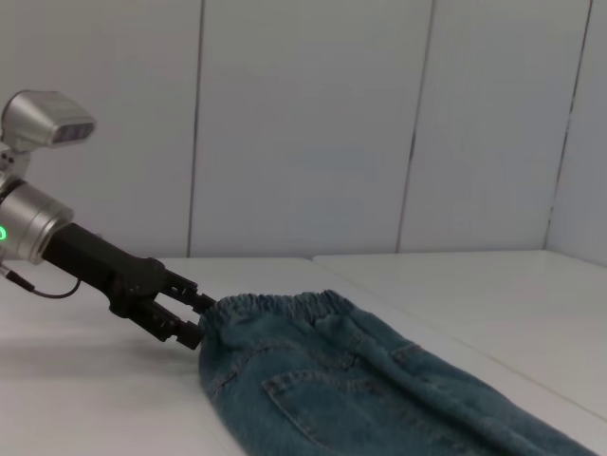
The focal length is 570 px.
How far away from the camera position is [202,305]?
0.55 metres

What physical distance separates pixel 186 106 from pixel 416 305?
421 mm

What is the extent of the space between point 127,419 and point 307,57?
60.0 cm

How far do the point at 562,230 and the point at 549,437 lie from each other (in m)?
0.77

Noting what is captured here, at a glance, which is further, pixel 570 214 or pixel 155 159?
pixel 570 214

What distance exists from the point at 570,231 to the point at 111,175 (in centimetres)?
83.2

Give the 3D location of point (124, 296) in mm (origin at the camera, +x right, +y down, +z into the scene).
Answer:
(-157, 57, 489)

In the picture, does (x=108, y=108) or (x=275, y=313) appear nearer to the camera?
(x=275, y=313)

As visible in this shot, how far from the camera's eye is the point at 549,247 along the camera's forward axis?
114.3cm

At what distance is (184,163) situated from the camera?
2.755 feet

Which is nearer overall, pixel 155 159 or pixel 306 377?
pixel 306 377

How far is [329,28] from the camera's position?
33.81 inches

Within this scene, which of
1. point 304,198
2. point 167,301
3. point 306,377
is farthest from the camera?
point 304,198

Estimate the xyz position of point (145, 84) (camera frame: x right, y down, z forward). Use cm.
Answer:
(-22.3, -19.7, 78.5)

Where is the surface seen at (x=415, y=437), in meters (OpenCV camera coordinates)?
(0.078, 0.153, 0.425)

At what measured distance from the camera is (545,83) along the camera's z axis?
1033 mm

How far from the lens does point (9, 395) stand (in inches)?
17.47

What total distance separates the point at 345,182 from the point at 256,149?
165mm

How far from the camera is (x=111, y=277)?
488 millimetres

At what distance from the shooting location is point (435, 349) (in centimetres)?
61.1

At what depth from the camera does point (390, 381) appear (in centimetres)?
48.7

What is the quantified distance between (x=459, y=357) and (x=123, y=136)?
1.727ft

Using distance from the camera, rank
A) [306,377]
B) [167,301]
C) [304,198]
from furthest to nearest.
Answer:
[304,198] > [167,301] > [306,377]
